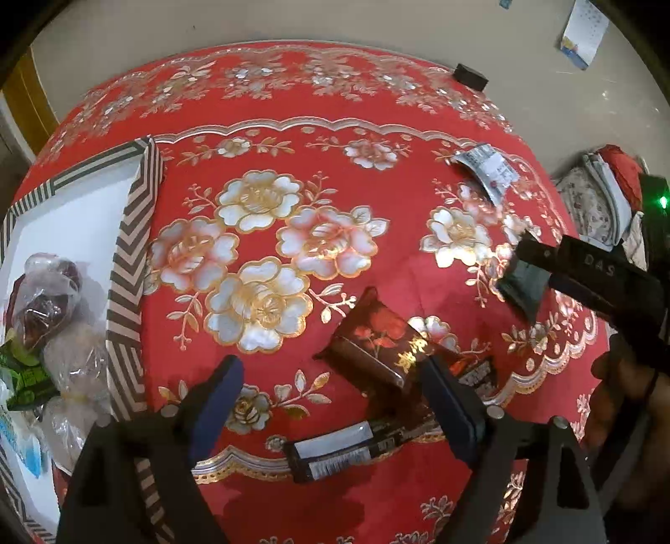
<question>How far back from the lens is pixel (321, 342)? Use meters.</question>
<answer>0.142 meters</answer>
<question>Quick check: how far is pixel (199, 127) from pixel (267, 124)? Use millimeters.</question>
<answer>67 millimeters</answer>
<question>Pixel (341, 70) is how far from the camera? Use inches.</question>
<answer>10.4 inches</answer>
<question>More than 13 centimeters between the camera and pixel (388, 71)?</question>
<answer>Yes</answer>
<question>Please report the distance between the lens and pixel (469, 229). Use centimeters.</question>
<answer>19.1 centimeters</answer>
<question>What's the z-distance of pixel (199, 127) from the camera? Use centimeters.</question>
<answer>18.5 centimeters</answer>
